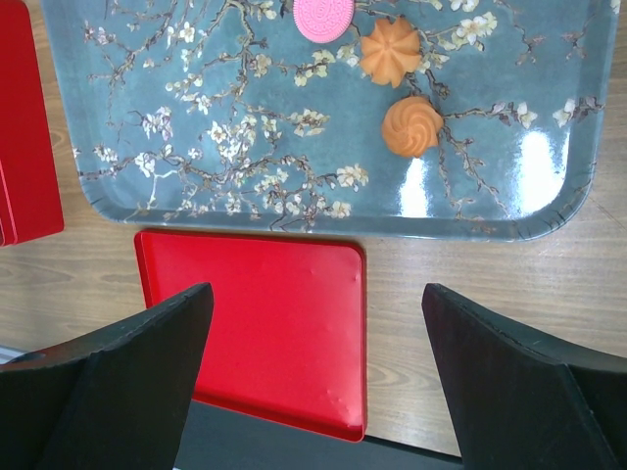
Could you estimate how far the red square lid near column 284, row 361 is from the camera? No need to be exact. Approximately 39 cm.
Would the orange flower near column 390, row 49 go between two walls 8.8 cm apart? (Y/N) Y
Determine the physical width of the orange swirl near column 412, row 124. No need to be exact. Maybe 4 cm.
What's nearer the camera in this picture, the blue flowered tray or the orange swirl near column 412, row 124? Closer: the orange swirl
